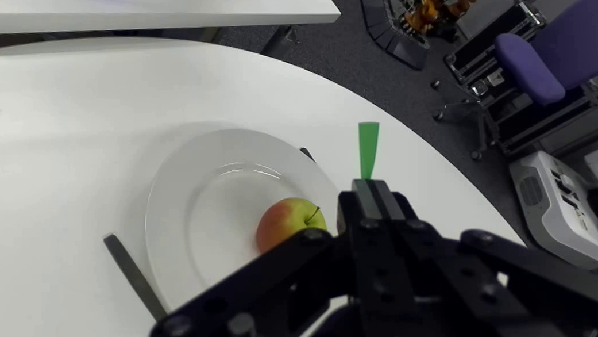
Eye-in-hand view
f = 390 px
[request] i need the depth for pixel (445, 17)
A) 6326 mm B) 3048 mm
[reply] B
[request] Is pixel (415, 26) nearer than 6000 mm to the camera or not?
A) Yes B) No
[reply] A
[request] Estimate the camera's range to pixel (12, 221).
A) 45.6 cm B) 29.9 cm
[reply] B
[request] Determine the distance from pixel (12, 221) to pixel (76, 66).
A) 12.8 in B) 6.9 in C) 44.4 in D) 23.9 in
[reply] B
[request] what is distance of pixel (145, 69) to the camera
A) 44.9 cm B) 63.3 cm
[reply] A
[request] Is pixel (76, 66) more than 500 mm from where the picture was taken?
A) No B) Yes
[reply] A
